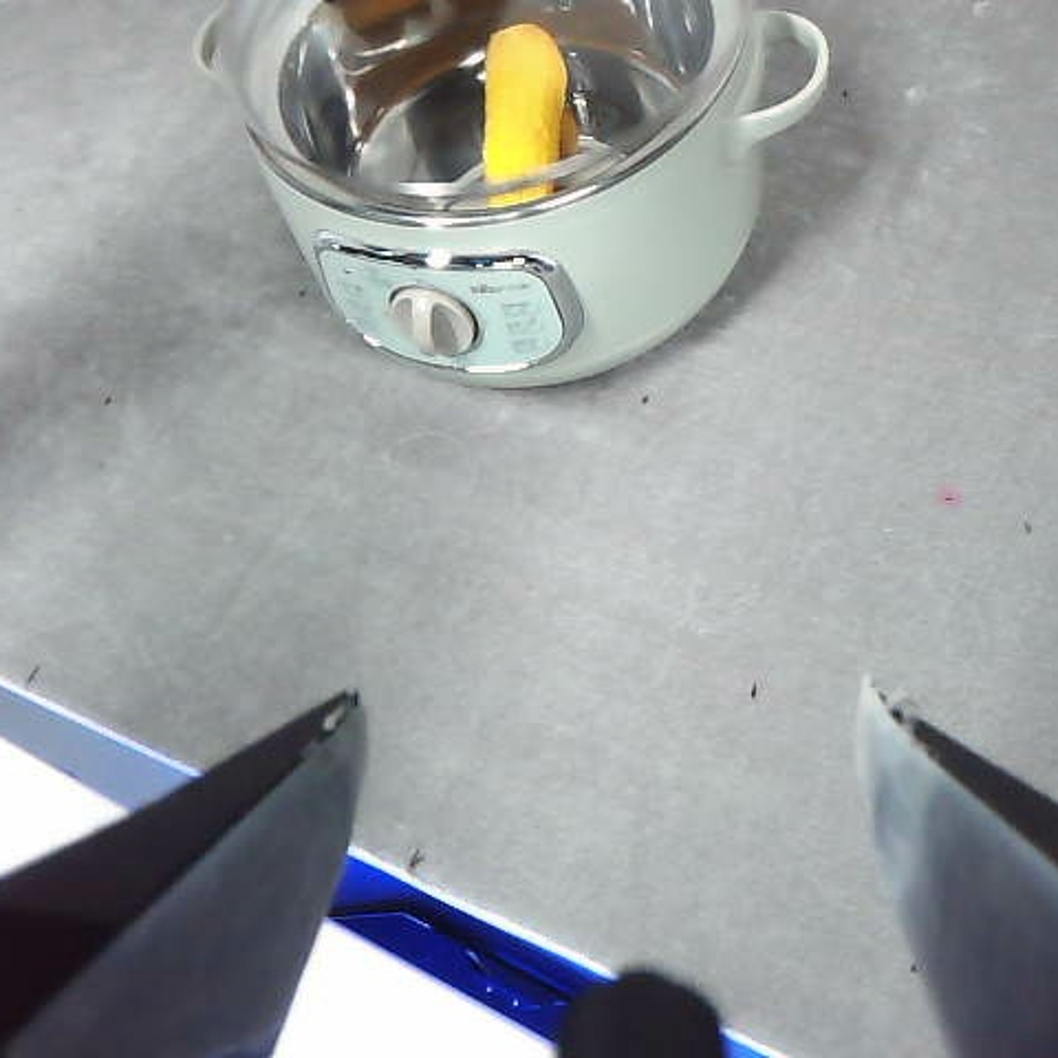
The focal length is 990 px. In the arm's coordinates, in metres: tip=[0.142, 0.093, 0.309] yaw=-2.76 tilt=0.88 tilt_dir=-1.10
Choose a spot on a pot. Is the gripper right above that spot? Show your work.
Pot: at (633, 221)
Going straight down, the gripper lands at: (698, 956)
Offset right in the image ≈ -0.015 m
Offset up in the image ≈ 0.276 m
Image right, in the arm's axes = (cos(yaw), sin(yaw)) = (cos(-2.76), sin(-2.76)) = (-0.928, -0.372)
Image up, in the arm's axes = (-sin(yaw), cos(yaw)) = (0.372, -0.928)
Move = offset right × image right + offset up × image up = -0.015 × (-0.928, -0.372) + 0.276 × (0.372, -0.928) = (0.117, -0.251) m
New position = tip + move = (0.142, 0.093) + (0.117, -0.251) = (0.259, -0.158) m
Distance to move = √(0.117² + (-0.251)²) = 0.277 m
Lined up (within 0.02 m)? 0.277 ≥ 0.02, so no
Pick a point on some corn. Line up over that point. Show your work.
Corn: at (527, 106)
Going straight down, the gripper lands at: (698, 956)
Offset right in the image ≈ -0.071 m
Offset up in the image ≈ 0.382 m
Image right, in the arm's axes = (cos(yaw), sin(yaw)) = (cos(-2.76), sin(-2.76)) = (-0.928, -0.372)
Image up, in the arm's axes = (-sin(yaw), cos(yaw)) = (0.372, -0.928)
Move = offset right × image right + offset up × image up = -0.071 × (-0.928, -0.372) + 0.382 × (0.372, -0.928) = (0.208, -0.328) m
New position = tip + move = (0.142, 0.093) + (0.208, -0.328) = (0.350, -0.235) m
Distance to move = √(0.208² + (-0.328)²) = 0.388 m
Lined up before the move (within 0.02 m)? 0.388 ≥ 0.02, so no
